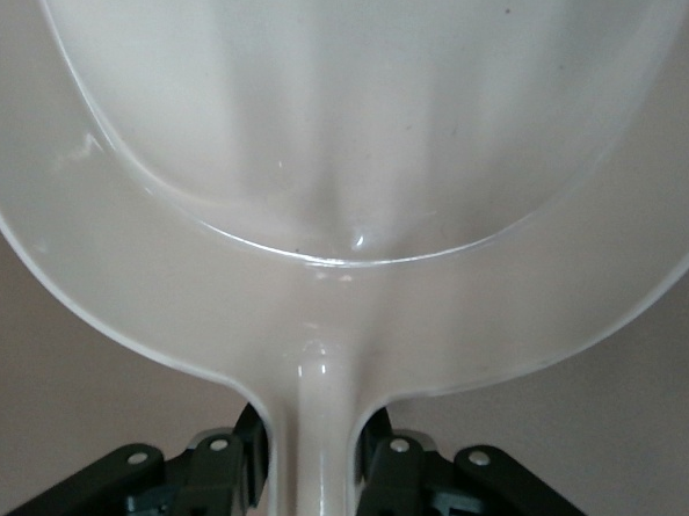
<question>is pixel (290, 448) behind the spot located at (365, 149) depth-wise
True or false?</question>
<answer>False.</answer>
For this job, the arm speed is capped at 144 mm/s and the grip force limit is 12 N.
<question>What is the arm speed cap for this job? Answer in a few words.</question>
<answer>144 mm/s</answer>
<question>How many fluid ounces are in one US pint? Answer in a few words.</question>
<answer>16 US fluid ounces</answer>
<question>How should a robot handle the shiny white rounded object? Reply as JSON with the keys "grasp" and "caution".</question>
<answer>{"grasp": "hold it by the narrow handle", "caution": "grip firmly, as the smooth surface may slip and the wide end may tip"}</answer>
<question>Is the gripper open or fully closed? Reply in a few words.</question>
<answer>Partly open, fingers either side of the handle</answer>
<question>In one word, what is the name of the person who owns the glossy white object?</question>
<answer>Unknown</answer>
<question>Tell me the distance between pixel (505, 230) and the spot located at (365, 149).</question>
<answer>0.06 meters.</answer>
<question>Depth of pixel (505, 230) from the viewer?</question>
<answer>0.18 meters.</answer>
